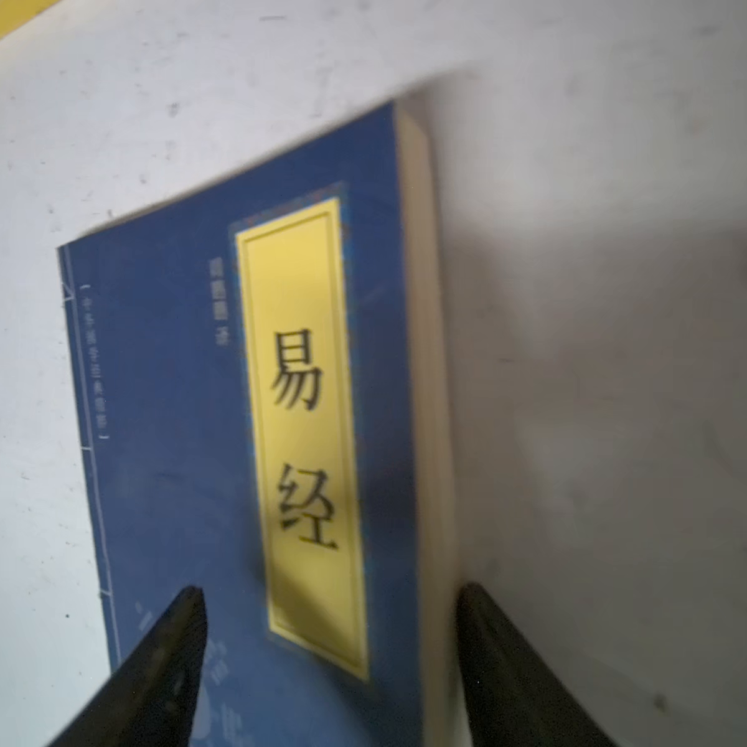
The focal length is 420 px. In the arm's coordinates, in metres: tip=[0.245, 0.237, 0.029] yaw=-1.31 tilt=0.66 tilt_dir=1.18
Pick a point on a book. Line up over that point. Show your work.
Book: pixel (253, 307)
Where the gripper would land: (327, 607)
Gap right in the image ≈ -0.020 m
Gap up in the image ≈ 0.063 m
Image right, in the arm's axes = (cos(yaw), sin(yaw)) = (cos(-1.31), sin(-1.31)) = (0.258, -0.966)
Image up, in the arm's axes = (-sin(yaw), cos(yaw)) = (0.966, 0.258)
Move = gap right * image right + gap up * image up = -0.020 * (0.258, -0.966) + 0.063 * (0.966, 0.258) = (0.056, 0.036) m
Goal = tip + move = (0.245, 0.237) + (0.056, 0.036) = (0.301, 0.273) m
Length of the move = sqrt(0.056^2 + 0.036^2) = 0.067 m
Lined up already (within 0.02 m)? 0.067 >= 0.02, so no
